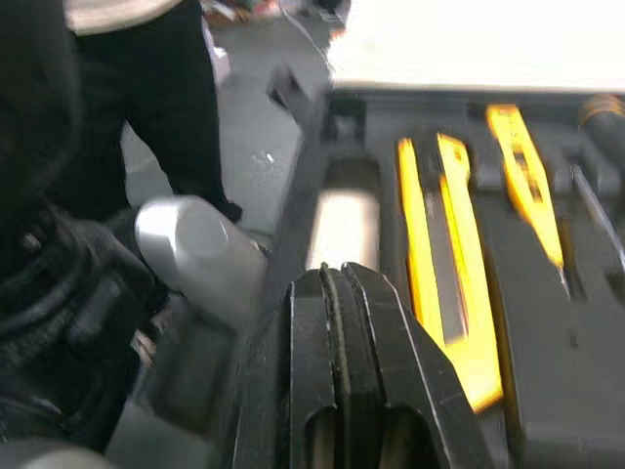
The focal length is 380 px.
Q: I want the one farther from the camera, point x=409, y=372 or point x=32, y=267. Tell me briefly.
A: That's point x=32, y=267.
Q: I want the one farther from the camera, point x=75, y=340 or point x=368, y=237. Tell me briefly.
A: That's point x=75, y=340.
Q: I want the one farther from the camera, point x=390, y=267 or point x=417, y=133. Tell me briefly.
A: That's point x=417, y=133.
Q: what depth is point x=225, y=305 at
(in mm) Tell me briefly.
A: 364 millimetres, roughly.
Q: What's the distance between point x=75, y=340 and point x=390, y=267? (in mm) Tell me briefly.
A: Just about 202 millimetres.
